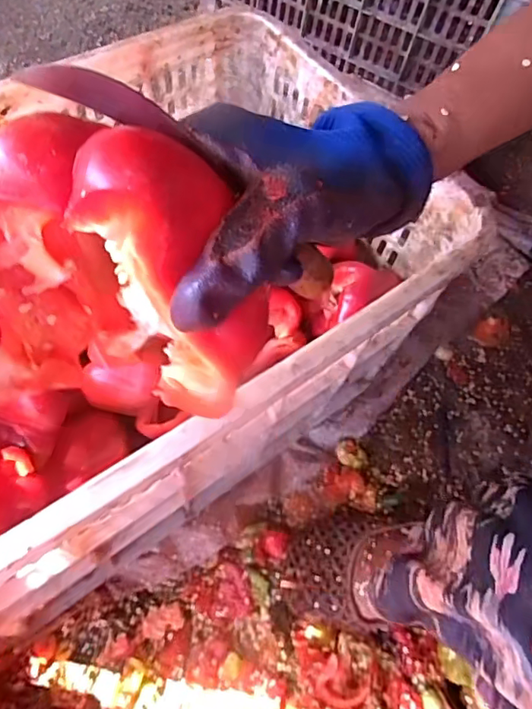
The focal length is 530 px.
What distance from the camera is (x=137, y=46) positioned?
0.451m

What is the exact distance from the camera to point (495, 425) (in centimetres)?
66.6

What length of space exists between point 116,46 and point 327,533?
0.517m

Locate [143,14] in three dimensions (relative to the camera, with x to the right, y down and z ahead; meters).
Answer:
(-0.238, -0.656, 0.883)

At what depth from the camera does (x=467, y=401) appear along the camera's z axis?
0.673 meters

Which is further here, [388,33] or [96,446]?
[388,33]

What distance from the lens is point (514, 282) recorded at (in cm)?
69.5

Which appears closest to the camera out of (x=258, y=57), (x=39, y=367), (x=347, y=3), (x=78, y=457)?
(x=39, y=367)

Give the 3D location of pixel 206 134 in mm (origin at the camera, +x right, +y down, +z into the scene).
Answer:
(-25, -90, 198)

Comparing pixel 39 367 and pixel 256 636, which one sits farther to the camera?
pixel 256 636

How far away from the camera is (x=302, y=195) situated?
7.13 inches

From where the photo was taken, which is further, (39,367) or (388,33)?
(388,33)

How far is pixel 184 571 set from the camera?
578mm

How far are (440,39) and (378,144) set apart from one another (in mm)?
559

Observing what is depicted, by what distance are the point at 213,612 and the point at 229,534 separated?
0.215ft

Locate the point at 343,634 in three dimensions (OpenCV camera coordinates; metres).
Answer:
(0.067, 0.235, 0.561)

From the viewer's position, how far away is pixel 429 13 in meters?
0.601

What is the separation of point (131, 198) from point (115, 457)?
358mm

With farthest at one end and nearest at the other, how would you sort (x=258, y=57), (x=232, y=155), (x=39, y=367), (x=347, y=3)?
(x=347, y=3) > (x=258, y=57) > (x=39, y=367) > (x=232, y=155)

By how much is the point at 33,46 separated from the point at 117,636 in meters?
0.886

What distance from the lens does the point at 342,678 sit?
21.44 inches

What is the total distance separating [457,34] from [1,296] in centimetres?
65.5

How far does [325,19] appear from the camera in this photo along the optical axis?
0.679 m
